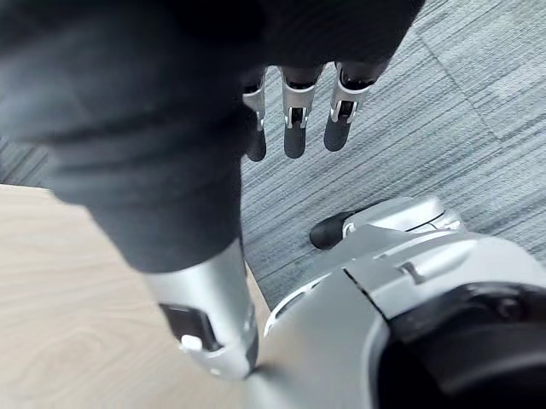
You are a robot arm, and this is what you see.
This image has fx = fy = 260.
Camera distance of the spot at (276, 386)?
approx. 8.9 cm
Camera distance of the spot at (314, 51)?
approx. 7.4 cm
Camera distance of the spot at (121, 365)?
approx. 29.3 cm
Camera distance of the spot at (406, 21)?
approx. 7.8 cm
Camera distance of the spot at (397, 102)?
approx. 54.7 cm
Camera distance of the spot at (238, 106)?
approx. 5.0 cm
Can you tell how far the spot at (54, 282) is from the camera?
approx. 28.5 cm
